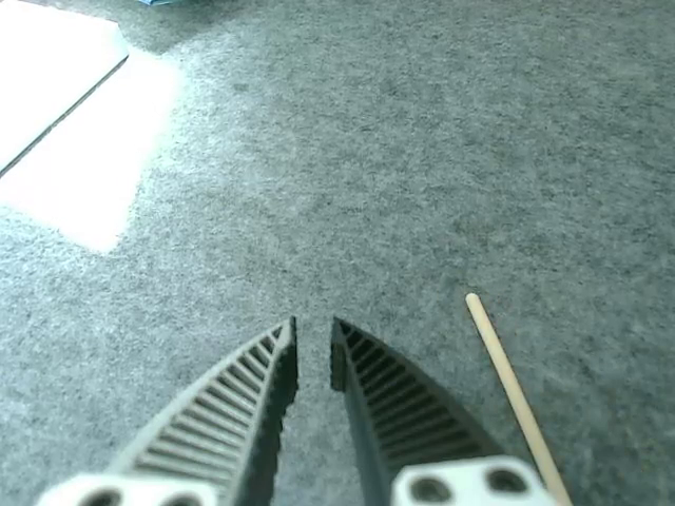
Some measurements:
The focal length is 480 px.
From the camera's point of view, is the surface at (212, 40) more than 7 inches away?
A: No
B: Yes
B
the depth at the surface at (77, 467)?
A: 1.5 inches
B: 3.2 inches
C: 14.7 inches
D: 6.9 inches
D
Tell me the distance from the camera to the surface at (62, 214).
A: 9.7 inches
B: 1.8 inches
C: 3.2 inches
D: 5.6 inches
A
between the surface at (110, 79) and the surface at (459, 160) which is further from camera
A: the surface at (459, 160)
B: the surface at (110, 79)
B
Is distance camera to the surface at (42, 203) smaller than 19 inches?
A: Yes
B: No
A
Give me the depth of the surface at (320, 142).
A: 19.6 inches
B: 10.6 inches
B
How distant is the surface at (62, 214) from the surface at (42, 203)?
0.6 inches.
